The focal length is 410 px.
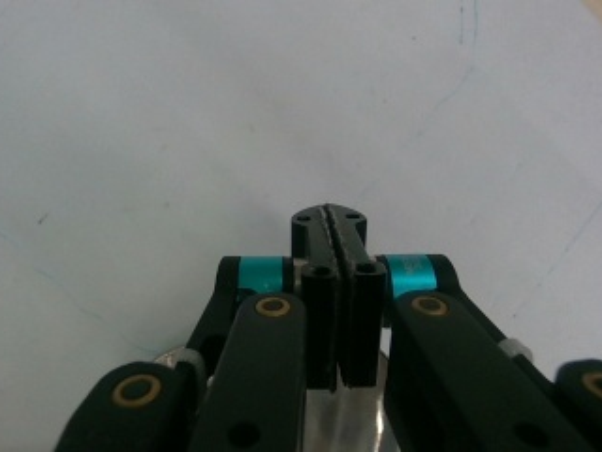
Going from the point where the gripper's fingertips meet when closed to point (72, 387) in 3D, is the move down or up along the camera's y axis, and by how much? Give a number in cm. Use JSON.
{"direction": "down", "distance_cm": 4.5}

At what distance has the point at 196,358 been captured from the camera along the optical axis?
68mm

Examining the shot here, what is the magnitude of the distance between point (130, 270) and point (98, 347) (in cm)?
2.8

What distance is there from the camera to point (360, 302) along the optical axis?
79 millimetres

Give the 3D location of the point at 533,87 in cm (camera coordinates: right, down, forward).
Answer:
(8.9, -5.3, 16.0)

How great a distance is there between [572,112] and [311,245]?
5.33 inches

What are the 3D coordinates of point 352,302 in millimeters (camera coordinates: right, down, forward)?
(10, 15, 79)

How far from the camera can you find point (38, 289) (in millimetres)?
129

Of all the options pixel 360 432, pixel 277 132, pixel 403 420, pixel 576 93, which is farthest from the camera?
pixel 576 93

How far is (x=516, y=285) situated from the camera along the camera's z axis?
15.8 centimetres

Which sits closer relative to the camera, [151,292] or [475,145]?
[151,292]

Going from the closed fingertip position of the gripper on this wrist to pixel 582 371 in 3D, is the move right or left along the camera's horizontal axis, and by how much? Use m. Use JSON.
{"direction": "right", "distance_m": 0.037}

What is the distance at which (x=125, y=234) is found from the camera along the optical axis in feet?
0.439

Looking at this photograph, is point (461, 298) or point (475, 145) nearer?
point (461, 298)

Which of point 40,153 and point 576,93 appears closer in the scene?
point 40,153

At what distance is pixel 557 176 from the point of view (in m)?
0.161

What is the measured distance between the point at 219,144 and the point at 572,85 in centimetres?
13.8

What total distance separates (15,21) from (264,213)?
0.338 feet

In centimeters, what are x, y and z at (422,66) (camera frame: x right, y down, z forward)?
(4.4, -5.9, 15.2)

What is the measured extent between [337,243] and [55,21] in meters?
0.121

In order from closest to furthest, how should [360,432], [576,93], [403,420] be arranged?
1. [403,420]
2. [360,432]
3. [576,93]

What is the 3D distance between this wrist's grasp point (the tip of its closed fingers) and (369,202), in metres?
0.045

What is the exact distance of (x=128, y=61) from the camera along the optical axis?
134mm

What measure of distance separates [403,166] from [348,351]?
88 millimetres

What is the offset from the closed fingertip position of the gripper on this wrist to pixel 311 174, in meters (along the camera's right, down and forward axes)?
(0.000, -0.027, 0.032)

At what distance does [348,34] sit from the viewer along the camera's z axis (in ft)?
0.483

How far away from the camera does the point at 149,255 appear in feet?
0.444
